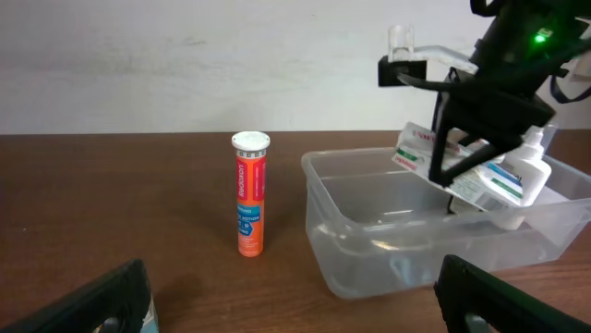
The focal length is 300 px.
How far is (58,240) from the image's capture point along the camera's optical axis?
330 millimetres

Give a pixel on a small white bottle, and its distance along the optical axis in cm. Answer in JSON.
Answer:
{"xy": [535, 160], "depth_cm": 36.1}

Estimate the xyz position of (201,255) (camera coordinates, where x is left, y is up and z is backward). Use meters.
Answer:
(0.103, -0.096, -0.326)

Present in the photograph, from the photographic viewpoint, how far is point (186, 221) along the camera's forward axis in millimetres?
373

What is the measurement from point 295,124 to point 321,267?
38.8 centimetres

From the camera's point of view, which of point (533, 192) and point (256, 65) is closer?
point (533, 192)

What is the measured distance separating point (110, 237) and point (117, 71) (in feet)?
1.084

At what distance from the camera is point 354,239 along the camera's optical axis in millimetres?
248

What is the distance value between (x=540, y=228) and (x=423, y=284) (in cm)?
13.7

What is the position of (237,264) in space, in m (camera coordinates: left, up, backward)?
(0.063, -0.103, -0.320)

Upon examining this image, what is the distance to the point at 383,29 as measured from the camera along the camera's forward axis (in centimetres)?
58.7

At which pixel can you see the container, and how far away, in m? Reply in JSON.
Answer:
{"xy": [250, 193], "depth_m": 0.290}

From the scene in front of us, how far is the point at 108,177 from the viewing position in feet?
1.456

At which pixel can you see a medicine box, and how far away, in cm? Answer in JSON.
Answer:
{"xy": [459, 174], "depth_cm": 27.4}

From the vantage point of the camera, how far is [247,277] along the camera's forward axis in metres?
0.306

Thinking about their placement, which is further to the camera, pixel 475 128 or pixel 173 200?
pixel 173 200

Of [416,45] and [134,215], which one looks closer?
[134,215]

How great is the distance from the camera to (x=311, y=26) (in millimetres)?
558

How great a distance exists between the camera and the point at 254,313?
0.272 meters

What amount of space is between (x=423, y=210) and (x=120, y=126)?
55.9 centimetres
